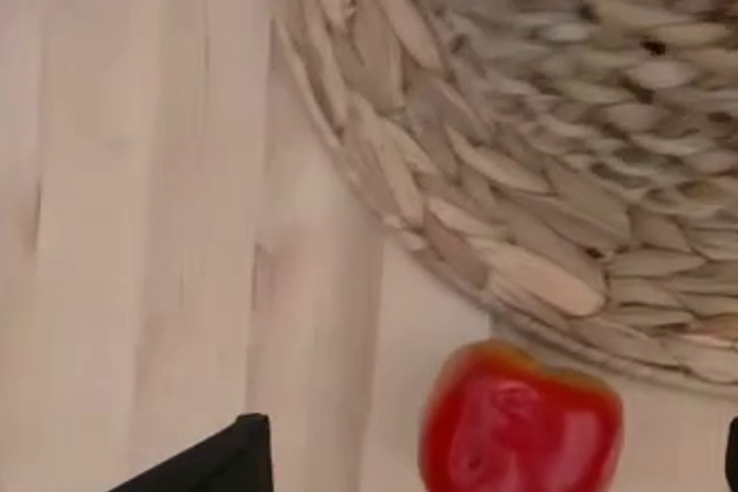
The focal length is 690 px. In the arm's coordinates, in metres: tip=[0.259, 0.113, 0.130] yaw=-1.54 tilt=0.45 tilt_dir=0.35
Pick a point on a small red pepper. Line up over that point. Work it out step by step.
Small red pepper: at (518, 446)
Spot straight below the gripper: (531, 407)
Error right in the picture: about -0.003 m
Error up in the picture: about -0.012 m
Picture right, in the arm's axes = (cos(yaw), sin(yaw)) = (cos(-1.54), sin(-1.54)) = (0.031, -1.000)
Picture up, in the arm's axes = (-sin(yaw), cos(yaw)) = (1.000, 0.031)
Move = error right * picture right + error up * picture up = -0.003 * (0.031, -1.000) + (-0.012) * (1.000, 0.031) = (-0.012, 0.003) m
Target = tip + move = (0.259, 0.113) + (-0.012, 0.003) = (0.247, 0.116) m
Length of the move = sqrt((-0.012)^2 + 0.003^2) = 0.012 m
Lined up before the move (within 0.02 m)? 0.012 < 0.02, so yes
